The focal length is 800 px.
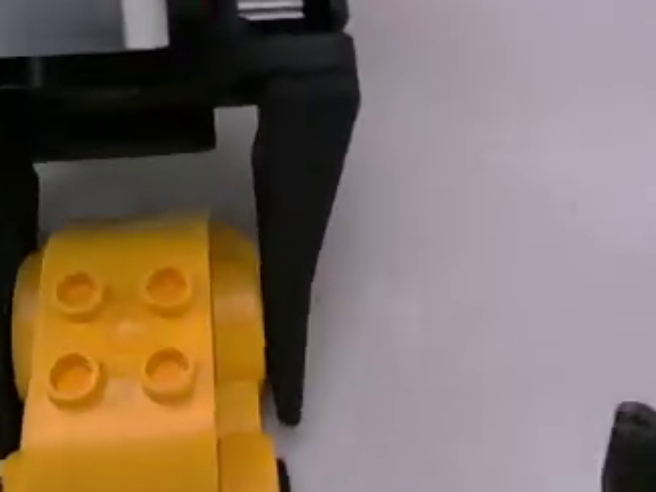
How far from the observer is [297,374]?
17.9cm

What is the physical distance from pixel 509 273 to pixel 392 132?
0.060 meters

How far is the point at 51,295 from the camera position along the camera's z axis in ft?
0.479

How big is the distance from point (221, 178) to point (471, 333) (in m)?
0.085

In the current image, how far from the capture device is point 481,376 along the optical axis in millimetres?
209

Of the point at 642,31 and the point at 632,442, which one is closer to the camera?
the point at 632,442

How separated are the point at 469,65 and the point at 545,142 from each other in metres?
0.040

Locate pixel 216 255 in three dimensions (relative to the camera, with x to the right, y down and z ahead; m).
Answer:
(-0.024, 0.002, 0.171)

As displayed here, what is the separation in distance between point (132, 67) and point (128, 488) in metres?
0.079

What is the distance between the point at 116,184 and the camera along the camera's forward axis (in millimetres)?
231

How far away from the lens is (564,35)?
0.948 ft

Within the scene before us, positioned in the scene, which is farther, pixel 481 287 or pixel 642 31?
pixel 642 31

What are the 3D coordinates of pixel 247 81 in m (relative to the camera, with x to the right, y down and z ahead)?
(-0.016, -0.033, 0.158)

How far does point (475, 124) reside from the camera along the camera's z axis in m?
0.259

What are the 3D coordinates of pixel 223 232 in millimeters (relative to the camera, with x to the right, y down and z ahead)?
(-24, -3, 180)

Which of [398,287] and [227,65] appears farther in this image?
[398,287]

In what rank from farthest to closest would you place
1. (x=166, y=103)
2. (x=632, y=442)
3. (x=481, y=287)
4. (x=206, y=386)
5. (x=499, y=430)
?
(x=481, y=287), (x=499, y=430), (x=166, y=103), (x=206, y=386), (x=632, y=442)

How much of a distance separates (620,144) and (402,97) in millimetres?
72

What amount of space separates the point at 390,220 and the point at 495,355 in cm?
4.9

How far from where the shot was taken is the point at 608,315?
8.80 inches

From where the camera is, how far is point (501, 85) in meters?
0.270

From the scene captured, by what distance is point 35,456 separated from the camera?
0.434ft

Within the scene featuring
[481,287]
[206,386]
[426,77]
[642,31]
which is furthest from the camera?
[642,31]
